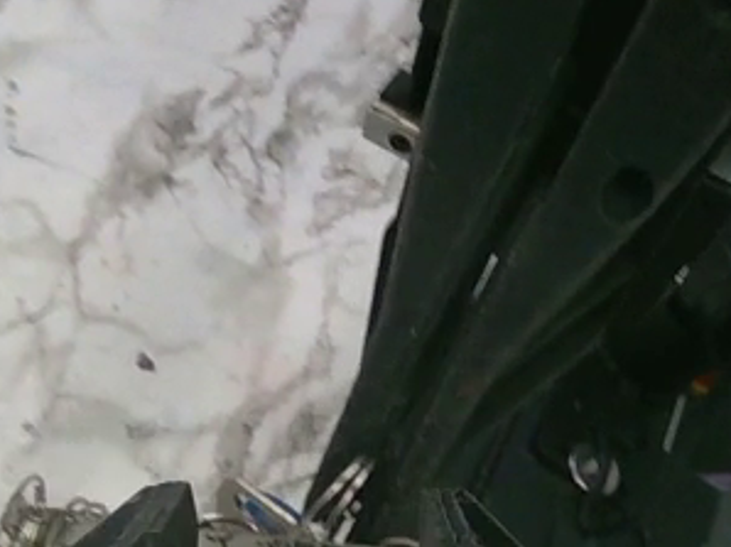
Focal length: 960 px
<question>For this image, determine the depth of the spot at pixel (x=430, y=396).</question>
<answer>~169 mm</answer>
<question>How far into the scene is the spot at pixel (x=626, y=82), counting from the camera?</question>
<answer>~151 mm</answer>
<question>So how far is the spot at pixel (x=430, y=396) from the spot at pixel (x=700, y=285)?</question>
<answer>~321 mm</answer>
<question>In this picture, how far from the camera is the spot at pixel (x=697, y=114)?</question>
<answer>~149 mm</answer>
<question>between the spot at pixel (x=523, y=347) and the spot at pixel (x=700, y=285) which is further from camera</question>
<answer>The spot at pixel (x=700, y=285)</answer>
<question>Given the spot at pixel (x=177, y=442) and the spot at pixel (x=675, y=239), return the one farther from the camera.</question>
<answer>The spot at pixel (x=177, y=442)</answer>
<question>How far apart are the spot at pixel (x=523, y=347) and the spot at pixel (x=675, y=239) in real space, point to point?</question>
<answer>~48 mm</answer>
